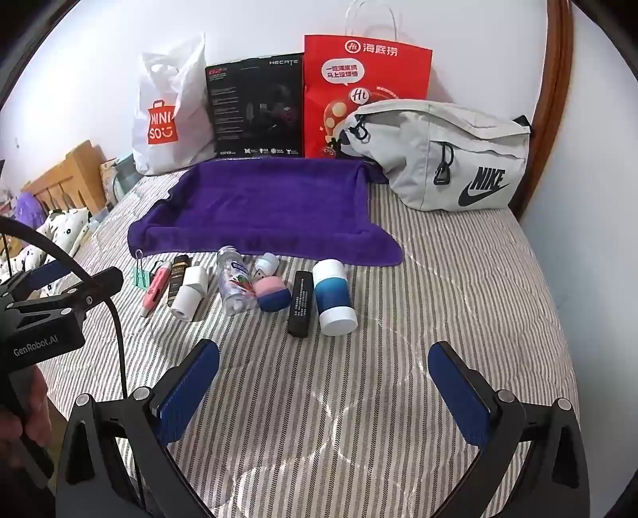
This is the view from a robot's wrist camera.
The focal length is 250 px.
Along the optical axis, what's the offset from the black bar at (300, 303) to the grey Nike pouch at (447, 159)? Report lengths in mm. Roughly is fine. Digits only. 49
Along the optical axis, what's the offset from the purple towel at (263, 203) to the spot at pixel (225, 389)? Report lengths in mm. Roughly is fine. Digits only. -174
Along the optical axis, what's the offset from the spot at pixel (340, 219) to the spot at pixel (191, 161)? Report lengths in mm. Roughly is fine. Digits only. 117
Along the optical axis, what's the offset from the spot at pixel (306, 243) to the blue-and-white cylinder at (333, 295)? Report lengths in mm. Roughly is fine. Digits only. -56
